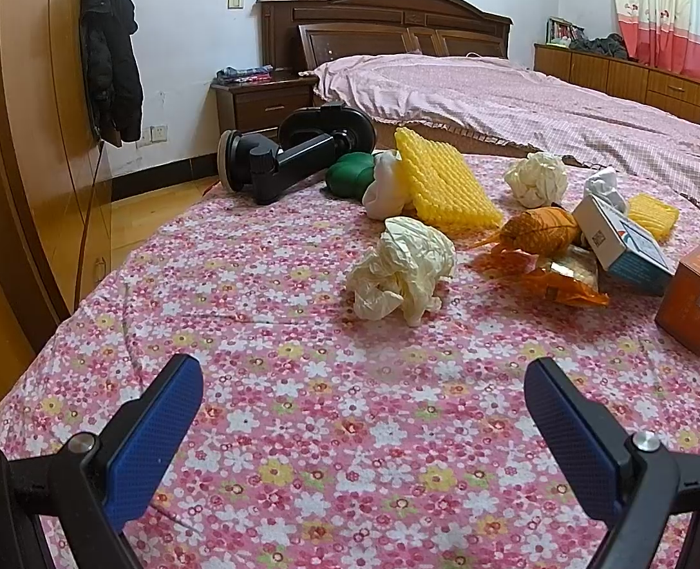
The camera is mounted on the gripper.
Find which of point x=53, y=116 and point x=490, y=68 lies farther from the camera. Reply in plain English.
Point x=490, y=68 lies farther out.
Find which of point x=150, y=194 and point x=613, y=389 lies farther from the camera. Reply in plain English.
Point x=150, y=194 lies farther out.
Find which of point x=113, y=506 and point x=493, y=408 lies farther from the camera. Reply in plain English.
Point x=493, y=408 lies farther out.
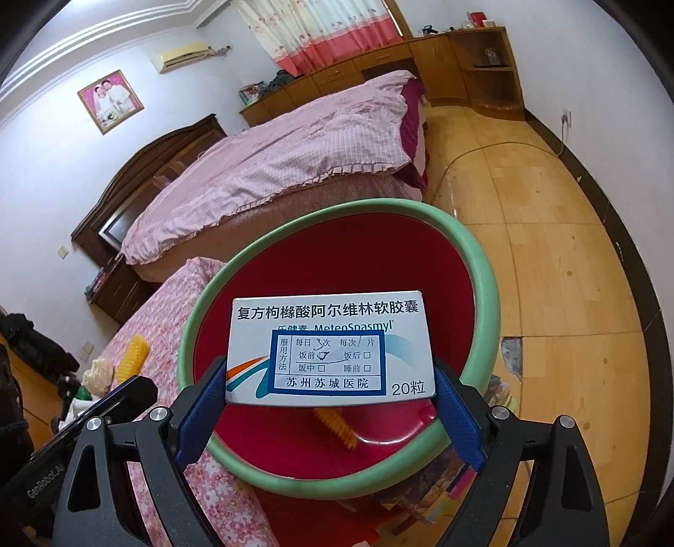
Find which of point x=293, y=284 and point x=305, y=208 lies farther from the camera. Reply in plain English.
Point x=305, y=208 lies farther out.
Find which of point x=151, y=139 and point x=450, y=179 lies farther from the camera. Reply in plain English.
Point x=151, y=139 lies farther out.
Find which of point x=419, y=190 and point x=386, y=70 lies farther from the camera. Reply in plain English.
Point x=386, y=70 lies farther out.
